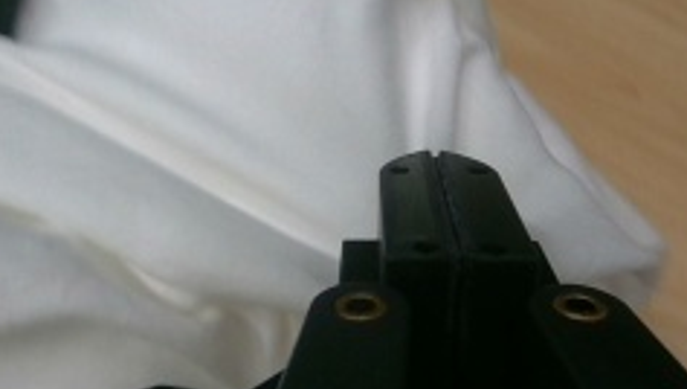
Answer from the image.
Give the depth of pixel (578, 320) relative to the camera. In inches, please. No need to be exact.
The distance between the lens and pixel (578, 320) is 3 inches.
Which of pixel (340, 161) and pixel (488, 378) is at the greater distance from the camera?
Depth comparison of pixel (340, 161) and pixel (488, 378): the farther is pixel (340, 161).
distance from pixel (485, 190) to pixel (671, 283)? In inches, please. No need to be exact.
From pixel (485, 190) to pixel (671, 283) it is 5 inches.
